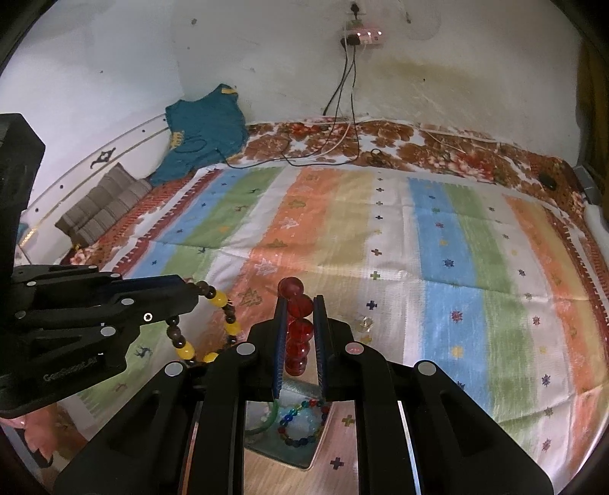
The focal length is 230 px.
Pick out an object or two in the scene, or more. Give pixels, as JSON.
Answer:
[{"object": "glass tray", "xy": [300, 453]}, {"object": "yellow-and-brown beaded bracelet", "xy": [213, 328]}]

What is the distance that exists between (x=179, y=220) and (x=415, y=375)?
642 millimetres

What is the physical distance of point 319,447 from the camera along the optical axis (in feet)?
0.544

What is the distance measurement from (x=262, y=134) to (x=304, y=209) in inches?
23.24

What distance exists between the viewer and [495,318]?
27.5 cm

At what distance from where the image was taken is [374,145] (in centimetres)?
76.0

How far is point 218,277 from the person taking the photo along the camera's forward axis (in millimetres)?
406

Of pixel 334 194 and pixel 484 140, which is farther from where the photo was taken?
pixel 484 140

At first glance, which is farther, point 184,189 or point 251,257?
point 184,189

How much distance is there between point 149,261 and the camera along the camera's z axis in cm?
46.0

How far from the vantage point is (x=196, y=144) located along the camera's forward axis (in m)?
0.836

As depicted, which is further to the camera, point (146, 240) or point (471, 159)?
point (471, 159)

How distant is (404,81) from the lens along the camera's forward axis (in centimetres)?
70.0

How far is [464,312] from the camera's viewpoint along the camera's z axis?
29.8 centimetres

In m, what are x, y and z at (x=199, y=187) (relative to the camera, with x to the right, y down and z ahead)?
(-0.344, -0.204, 0.702)

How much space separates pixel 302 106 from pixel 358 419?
3.656 ft

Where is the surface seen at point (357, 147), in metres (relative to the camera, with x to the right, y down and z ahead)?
(0.190, -0.361, 0.766)
